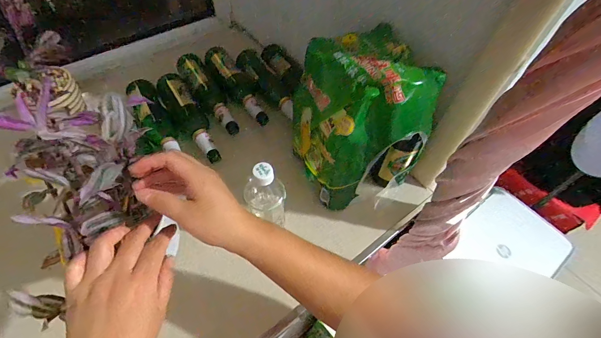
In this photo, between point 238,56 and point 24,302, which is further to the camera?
point 238,56

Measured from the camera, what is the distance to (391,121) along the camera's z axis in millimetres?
479

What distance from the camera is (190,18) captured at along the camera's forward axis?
3.105 feet

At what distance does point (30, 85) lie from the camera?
670 millimetres

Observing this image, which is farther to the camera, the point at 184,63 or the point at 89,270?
the point at 184,63

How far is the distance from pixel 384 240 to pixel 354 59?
1.174 ft

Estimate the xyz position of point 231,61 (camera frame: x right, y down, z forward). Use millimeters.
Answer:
(-184, -287, 830)

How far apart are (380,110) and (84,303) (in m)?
0.426

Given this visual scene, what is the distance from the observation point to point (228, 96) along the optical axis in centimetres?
75.8

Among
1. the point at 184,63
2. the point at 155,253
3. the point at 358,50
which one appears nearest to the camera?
the point at 155,253

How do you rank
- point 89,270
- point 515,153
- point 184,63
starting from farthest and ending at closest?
point 184,63
point 515,153
point 89,270

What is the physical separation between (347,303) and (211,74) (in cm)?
65.3

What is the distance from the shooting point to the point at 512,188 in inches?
37.65

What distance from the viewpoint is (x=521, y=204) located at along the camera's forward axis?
0.913m

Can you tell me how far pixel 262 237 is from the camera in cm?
33.7

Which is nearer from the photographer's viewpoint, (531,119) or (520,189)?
(531,119)

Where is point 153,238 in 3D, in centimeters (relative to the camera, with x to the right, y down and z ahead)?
(-15.4, 7.3, 32.5)

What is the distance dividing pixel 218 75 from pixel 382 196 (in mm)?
500

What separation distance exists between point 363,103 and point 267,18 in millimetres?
573

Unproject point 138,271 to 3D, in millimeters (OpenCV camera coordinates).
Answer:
(-155, 98, 296)

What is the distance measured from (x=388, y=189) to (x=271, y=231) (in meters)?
0.380

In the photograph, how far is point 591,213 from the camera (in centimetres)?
88.8

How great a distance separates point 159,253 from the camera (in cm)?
31.7
